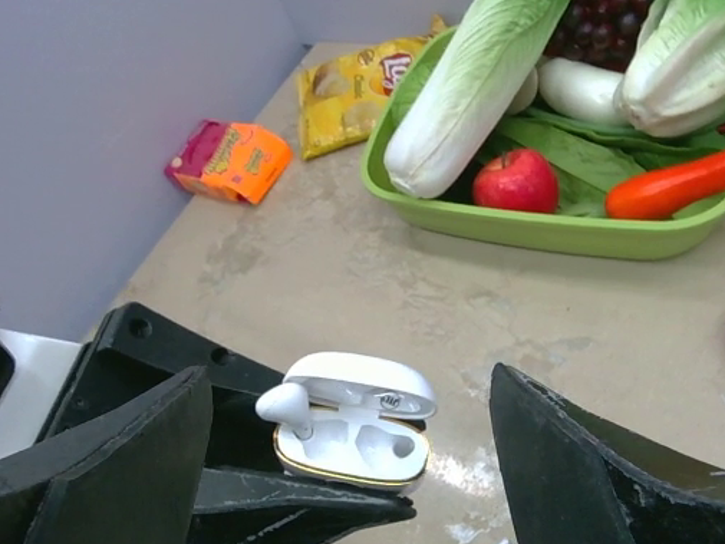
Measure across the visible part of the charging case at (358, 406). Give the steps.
Physical size ≈ 4.3 cm
Endpoints: (345, 482), (367, 356)
Size in the image = √((367 - 345)² + (482 - 356)²) = 128 px
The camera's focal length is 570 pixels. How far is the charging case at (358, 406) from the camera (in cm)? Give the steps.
Depth = focal length · physical size / size in the image = 570 · 4.3 / 128 = 19.1 cm
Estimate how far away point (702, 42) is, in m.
0.429
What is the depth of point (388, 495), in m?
0.192
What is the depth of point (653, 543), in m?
0.067
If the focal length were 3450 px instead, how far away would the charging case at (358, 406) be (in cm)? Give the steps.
Depth = focal length · physical size / size in the image = 3450 · 4.3 / 128 = 115.9 cm
